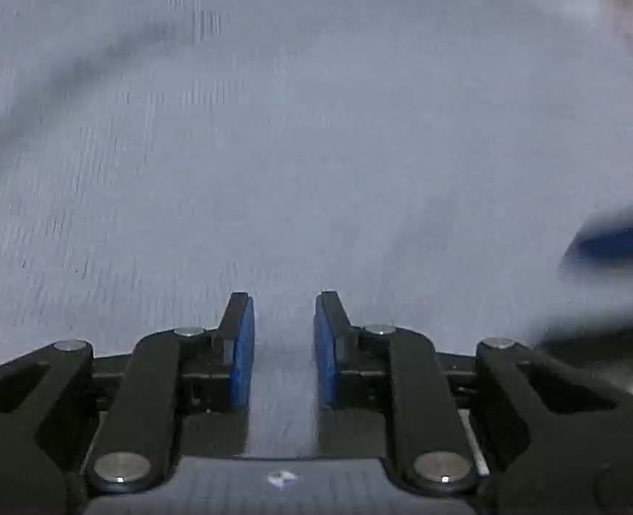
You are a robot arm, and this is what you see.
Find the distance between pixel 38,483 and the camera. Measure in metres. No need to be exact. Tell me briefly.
Pixel 38,483 sits 0.06 metres from the camera.
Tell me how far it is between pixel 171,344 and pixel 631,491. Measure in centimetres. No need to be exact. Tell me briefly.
As the crow flies, pixel 171,344 to pixel 631,491 is 8 centimetres.
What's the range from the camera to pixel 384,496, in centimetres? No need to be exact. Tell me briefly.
Pixel 384,496 lies at roughly 6 centimetres from the camera.
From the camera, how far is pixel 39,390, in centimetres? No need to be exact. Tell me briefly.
Seen from the camera, pixel 39,390 lies at a depth of 8 centimetres.
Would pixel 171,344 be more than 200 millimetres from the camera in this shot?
no
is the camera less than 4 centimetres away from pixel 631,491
no
